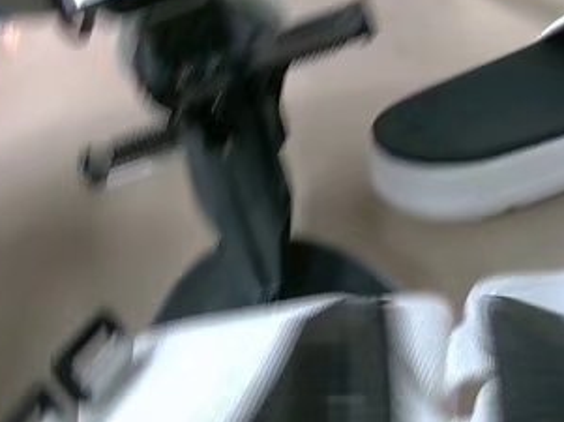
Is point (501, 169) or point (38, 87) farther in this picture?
point (38, 87)

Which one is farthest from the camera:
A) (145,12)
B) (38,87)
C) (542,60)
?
(38,87)

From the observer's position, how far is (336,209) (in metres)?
0.304

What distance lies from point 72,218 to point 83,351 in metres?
0.174

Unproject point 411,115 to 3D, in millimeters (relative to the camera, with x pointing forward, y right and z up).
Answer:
(300, 53, 39)

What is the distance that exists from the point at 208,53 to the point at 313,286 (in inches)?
3.30

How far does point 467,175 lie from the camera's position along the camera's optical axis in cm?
27.1

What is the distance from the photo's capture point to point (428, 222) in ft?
0.935

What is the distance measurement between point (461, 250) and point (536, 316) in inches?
7.35

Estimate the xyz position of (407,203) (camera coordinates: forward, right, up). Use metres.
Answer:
(0.289, 0.050, 0.003)

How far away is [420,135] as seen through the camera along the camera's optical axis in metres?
0.287

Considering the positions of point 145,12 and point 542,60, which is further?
point 542,60

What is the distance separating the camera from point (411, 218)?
0.288m

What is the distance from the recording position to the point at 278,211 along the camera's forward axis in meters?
0.236

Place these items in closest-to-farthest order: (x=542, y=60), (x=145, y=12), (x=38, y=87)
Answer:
1. (x=145, y=12)
2. (x=542, y=60)
3. (x=38, y=87)

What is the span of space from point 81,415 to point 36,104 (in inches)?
13.02

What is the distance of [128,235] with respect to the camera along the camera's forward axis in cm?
32.0

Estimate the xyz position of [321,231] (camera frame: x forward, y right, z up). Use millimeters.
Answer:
(293, 16, -8)

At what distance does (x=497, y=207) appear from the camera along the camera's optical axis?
27.7 centimetres

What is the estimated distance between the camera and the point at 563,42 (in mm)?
318

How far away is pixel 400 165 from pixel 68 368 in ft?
0.509
